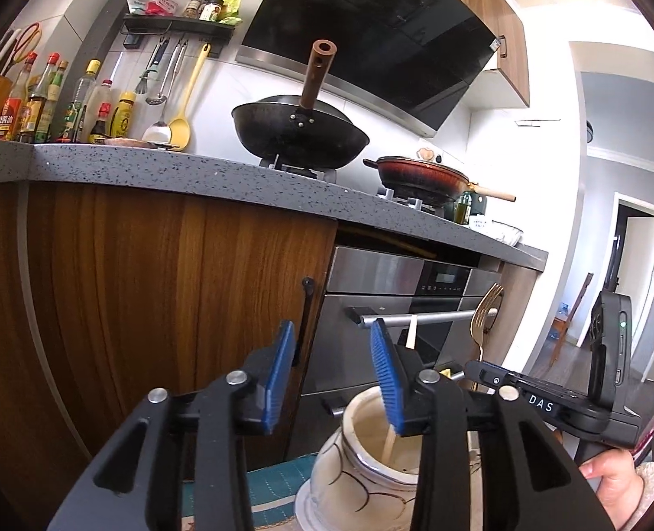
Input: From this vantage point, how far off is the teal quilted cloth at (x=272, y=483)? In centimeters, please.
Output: 19.3 centimetres, roughly.
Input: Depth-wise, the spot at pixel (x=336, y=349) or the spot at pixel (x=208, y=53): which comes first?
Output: It's the spot at pixel (x=336, y=349).
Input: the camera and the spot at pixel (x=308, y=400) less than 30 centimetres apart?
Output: no
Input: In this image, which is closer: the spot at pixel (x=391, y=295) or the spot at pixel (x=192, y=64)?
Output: The spot at pixel (x=391, y=295) is nearer.
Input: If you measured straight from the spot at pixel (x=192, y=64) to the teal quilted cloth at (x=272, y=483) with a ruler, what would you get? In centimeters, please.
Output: It's about 100.5 centimetres.
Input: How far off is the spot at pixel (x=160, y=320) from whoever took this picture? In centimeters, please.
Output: Looks like 30.5 centimetres.
